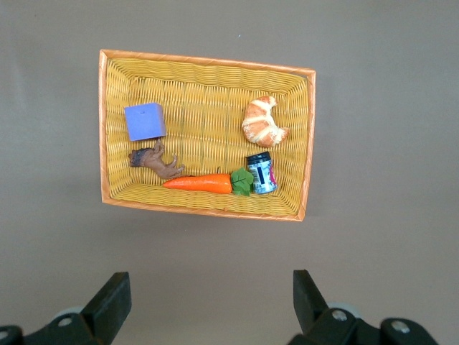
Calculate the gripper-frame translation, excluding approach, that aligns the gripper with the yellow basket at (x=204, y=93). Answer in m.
left 0.038, up 0.172
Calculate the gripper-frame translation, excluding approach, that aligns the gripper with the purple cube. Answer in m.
left 0.142, up 0.119
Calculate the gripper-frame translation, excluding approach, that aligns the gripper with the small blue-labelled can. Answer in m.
right 0.068, up 0.036
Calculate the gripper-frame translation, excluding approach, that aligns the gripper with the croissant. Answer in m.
right 0.069, up 0.101
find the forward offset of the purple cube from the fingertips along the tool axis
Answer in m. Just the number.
0.352
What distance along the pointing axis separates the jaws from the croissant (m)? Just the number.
0.372
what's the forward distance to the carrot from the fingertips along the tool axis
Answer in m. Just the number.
0.389
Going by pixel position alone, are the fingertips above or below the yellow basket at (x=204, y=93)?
below
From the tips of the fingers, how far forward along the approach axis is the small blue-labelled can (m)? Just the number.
0.377
